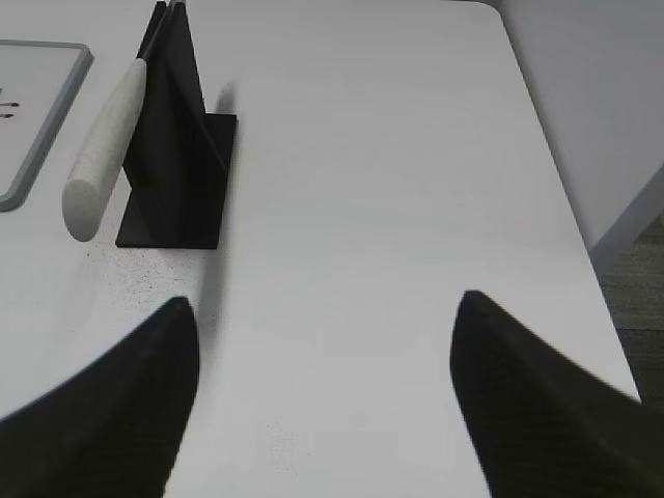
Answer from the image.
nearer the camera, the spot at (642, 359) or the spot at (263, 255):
the spot at (263, 255)
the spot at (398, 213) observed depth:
439 mm
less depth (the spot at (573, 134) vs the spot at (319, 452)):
the spot at (319, 452)
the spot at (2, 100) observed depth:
487 mm
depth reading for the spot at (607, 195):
414 mm
